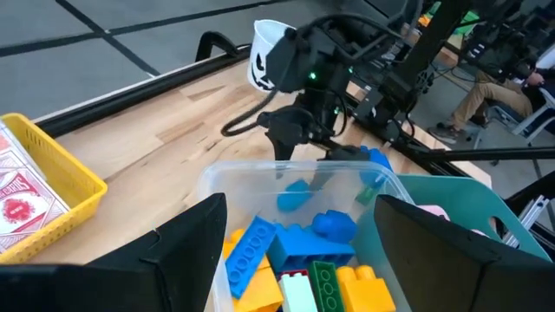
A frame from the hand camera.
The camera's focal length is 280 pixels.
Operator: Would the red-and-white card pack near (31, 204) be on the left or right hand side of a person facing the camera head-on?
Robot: right
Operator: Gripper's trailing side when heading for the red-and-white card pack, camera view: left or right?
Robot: right
